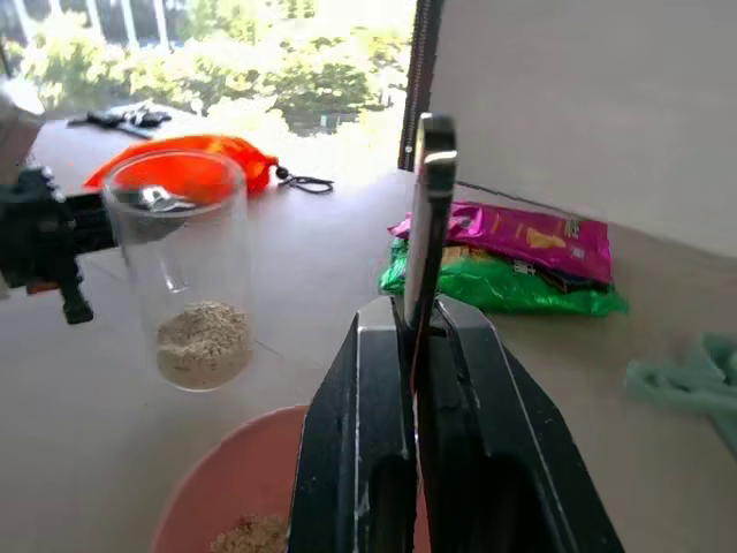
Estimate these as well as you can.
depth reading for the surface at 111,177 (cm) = 24.1
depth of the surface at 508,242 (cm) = 41.8
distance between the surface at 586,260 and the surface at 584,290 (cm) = 3.8
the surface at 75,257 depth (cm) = 23.6
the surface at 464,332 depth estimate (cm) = 7.4
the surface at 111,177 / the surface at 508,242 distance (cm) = 31.9
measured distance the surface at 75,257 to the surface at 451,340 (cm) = 23.2
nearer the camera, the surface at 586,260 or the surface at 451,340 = surface at 451,340
